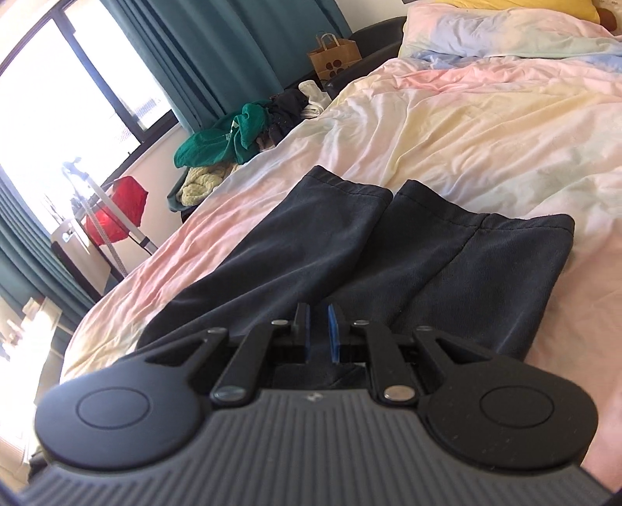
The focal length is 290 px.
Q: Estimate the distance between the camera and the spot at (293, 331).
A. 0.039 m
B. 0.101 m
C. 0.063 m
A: B
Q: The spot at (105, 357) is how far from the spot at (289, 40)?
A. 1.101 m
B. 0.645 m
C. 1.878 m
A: C
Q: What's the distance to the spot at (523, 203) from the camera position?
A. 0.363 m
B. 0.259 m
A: B
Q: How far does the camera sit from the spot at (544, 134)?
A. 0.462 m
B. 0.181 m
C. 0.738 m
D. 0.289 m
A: D
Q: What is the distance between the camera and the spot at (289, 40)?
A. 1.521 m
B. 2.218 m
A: A
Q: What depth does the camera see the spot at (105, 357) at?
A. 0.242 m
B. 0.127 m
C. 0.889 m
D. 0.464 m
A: D
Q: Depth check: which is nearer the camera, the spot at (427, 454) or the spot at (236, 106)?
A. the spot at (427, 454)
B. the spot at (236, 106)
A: A
